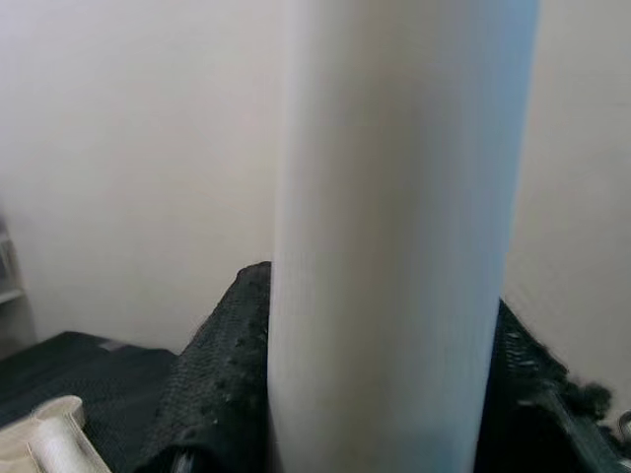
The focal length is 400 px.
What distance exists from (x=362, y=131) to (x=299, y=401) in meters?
0.04

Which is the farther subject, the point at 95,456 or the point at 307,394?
the point at 95,456

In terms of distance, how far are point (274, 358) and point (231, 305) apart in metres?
0.01

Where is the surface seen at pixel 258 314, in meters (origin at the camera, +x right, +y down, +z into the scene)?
(-0.010, 0.013, 0.068)

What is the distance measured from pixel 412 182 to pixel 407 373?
2.7cm

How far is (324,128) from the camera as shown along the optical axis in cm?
6.1

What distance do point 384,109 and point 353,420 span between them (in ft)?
0.15

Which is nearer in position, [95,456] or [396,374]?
[396,374]

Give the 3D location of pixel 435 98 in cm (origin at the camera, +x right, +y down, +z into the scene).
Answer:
(1.8, -2.1, 6.1)

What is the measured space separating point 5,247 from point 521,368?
45.11 inches

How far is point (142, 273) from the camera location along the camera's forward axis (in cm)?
81.3

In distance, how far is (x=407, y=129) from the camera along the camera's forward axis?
0.197 feet

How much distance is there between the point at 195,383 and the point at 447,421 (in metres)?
0.04

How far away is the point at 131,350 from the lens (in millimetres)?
742

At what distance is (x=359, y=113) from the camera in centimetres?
6.0

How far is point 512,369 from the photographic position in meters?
0.06

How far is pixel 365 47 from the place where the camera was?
0.06 m

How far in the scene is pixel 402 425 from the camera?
5.6cm

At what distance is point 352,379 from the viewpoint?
5.6 cm

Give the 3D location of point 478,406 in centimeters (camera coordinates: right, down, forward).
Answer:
(2.5, 2.6, 6.1)
